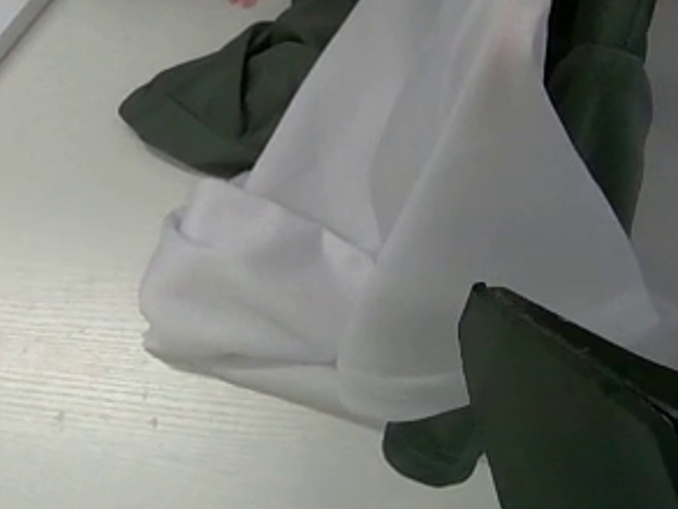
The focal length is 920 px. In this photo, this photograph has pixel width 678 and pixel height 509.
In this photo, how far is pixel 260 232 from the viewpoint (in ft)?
1.595

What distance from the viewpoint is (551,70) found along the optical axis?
0.256m

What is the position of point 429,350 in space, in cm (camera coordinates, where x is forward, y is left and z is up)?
(29.3, -2.7, -2.9)

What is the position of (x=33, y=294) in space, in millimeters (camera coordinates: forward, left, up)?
(523, 180, -25)

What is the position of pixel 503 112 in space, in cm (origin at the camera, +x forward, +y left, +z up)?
(22.0, -3.8, 3.4)

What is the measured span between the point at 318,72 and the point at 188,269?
14.4 centimetres

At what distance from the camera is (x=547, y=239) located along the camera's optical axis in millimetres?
254

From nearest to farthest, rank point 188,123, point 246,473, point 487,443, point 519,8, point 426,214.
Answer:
point 487,443 < point 519,8 < point 426,214 < point 246,473 < point 188,123

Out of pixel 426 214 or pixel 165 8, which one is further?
pixel 165 8

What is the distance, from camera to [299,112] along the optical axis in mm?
525

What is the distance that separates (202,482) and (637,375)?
393 mm

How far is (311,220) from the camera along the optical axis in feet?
1.666

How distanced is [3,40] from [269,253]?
0.880ft

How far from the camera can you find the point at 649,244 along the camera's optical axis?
52.2cm

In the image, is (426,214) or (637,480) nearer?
(637,480)

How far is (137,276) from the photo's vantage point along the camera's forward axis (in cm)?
52.6

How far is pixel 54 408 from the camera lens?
49.2 cm

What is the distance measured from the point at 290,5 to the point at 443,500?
0.331 meters

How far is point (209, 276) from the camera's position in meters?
0.474

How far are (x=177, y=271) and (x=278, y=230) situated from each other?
0.193 ft

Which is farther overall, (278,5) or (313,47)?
(278,5)

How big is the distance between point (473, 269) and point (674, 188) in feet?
1.021

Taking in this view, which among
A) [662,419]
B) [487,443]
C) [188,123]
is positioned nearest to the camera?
[662,419]
